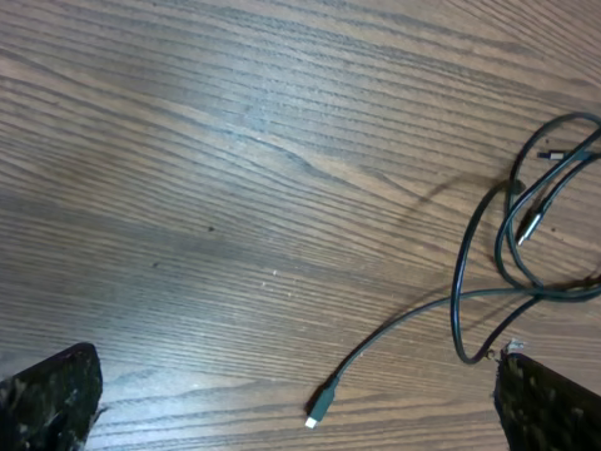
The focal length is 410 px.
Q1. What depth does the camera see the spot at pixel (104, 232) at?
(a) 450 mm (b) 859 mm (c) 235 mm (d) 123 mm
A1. (c) 235 mm

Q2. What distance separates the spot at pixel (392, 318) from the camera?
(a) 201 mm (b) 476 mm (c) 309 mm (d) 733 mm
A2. (c) 309 mm

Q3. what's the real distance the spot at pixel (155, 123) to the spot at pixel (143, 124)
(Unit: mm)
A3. 7 mm

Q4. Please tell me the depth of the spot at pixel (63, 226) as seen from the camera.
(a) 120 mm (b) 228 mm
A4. (b) 228 mm

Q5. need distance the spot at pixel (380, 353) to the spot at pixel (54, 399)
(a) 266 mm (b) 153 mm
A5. (a) 266 mm

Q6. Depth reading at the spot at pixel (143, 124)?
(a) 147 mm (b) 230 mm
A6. (b) 230 mm

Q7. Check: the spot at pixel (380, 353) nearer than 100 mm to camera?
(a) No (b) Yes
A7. (a) No

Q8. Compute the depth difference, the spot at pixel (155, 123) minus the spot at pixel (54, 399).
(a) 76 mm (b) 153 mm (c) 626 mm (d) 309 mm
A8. (b) 153 mm

